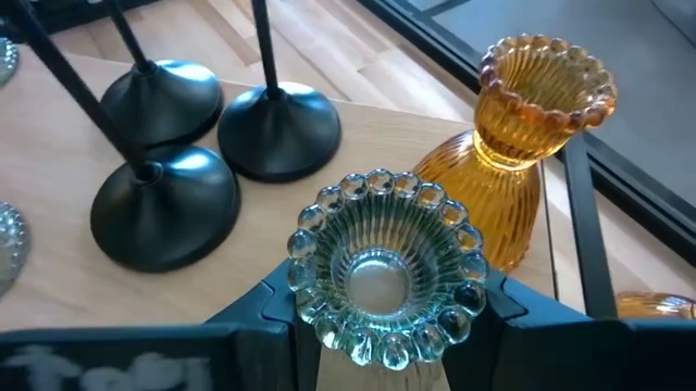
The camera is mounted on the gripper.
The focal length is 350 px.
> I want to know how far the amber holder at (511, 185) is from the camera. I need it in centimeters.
13.9
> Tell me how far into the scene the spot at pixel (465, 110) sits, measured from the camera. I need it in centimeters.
42.3
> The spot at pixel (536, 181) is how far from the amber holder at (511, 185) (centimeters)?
1.7
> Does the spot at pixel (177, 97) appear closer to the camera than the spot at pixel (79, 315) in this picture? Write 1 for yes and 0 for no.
0
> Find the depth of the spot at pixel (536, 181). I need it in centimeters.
14.8
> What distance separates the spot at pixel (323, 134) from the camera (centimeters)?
19.0
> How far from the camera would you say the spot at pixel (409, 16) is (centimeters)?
49.5
